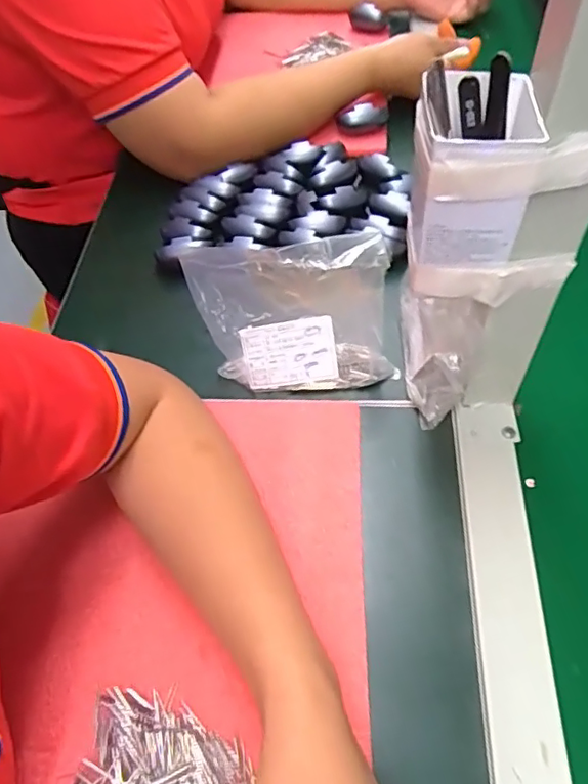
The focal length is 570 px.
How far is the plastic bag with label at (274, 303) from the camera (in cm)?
43.0
